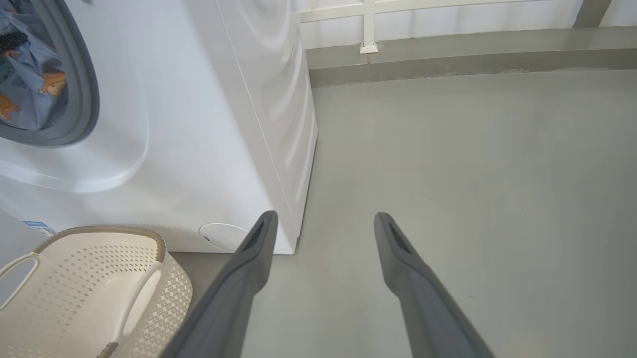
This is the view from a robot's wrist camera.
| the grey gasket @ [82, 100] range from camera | 26.7 cm |
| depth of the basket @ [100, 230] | 43.0 cm |
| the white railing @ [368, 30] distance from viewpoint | 89.3 cm |
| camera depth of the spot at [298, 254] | 48.2 cm |
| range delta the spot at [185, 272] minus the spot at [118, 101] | 17.7 cm |
